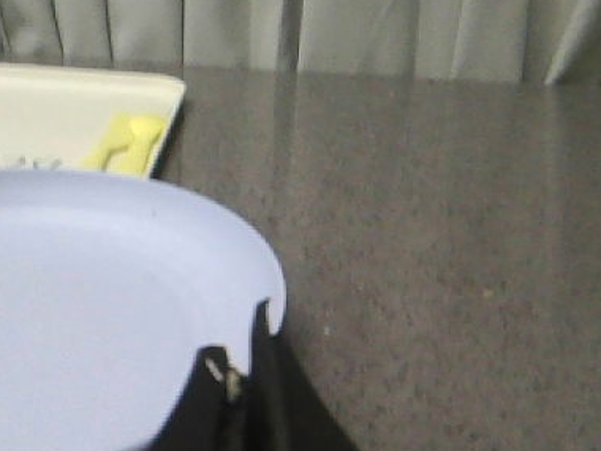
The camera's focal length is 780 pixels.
Taking depth into account, the point at <174, 424> and the point at <380, 176> are 437 mm apart.
The camera is separated from the point at <426, 34> by 763 mm.
The 3D distance between the point at <426, 34> and the point at <236, 73> comes to 188 mm.
The distance between the lens and the point at <174, 424> is 89 mm.
In camera coordinates, the point at <120, 116> has a depth of 566 mm.
